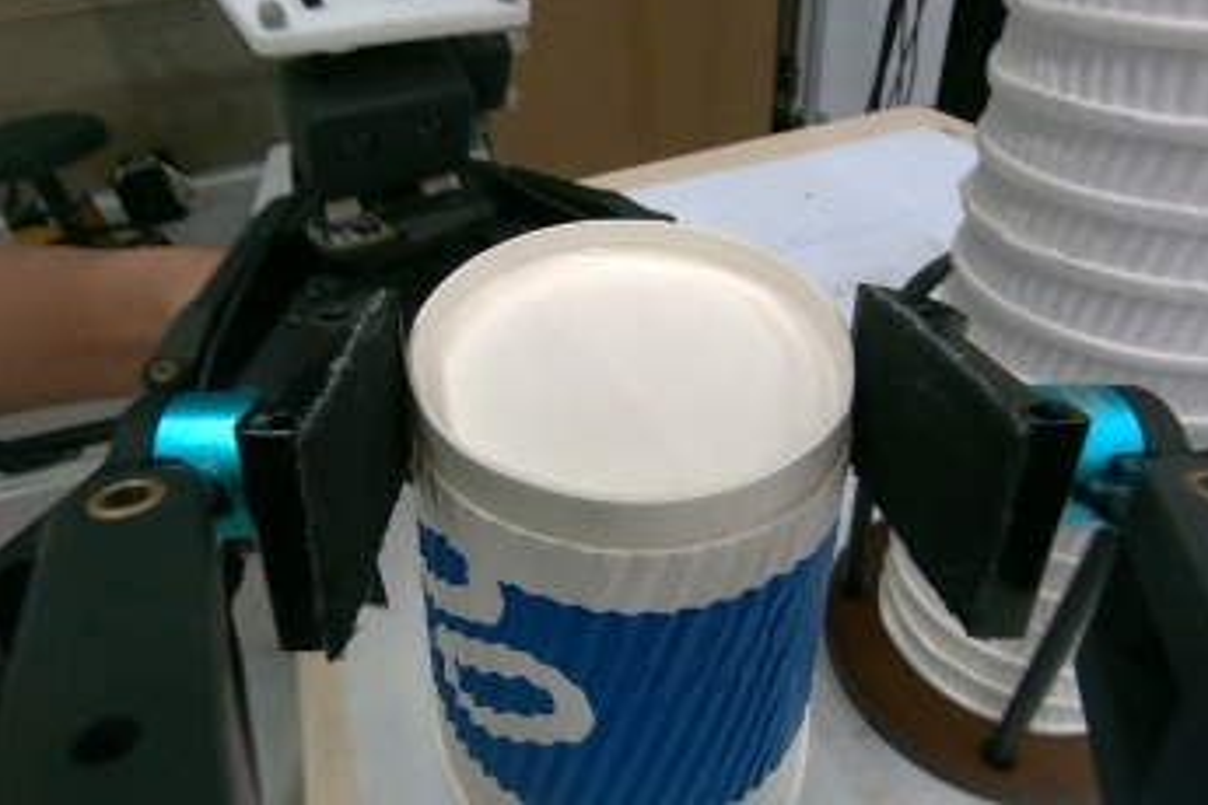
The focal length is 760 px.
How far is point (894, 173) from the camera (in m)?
0.557
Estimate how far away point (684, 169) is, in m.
0.612
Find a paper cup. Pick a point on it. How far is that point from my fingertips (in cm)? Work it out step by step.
Where the fingertips would meet: pixel (627, 428), depth ≈ 11.2 cm
Paper cup: pixel (632, 351), depth ≈ 9.6 cm
Forward = object depth − fingertip depth = 9.6 − 11.2 = -1.6 cm
Right of the fingertips ≈ -0.1 cm
Down from the fingertips ≈ -1.1 cm
Total distance = √(forward² + right² + down²) = √((-1.6)² + (-0.1)² + (-1.1)²) = 1.9 cm
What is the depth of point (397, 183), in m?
0.194
